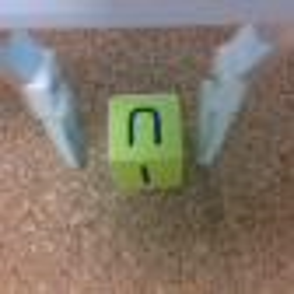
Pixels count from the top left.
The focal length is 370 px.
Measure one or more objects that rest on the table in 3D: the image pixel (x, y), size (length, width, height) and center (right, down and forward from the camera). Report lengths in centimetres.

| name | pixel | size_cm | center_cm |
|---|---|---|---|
| yellow-green cube | [145, 148] | [3.4, 3.2, 3.4] | [0.0, -0.1, 17.8] |

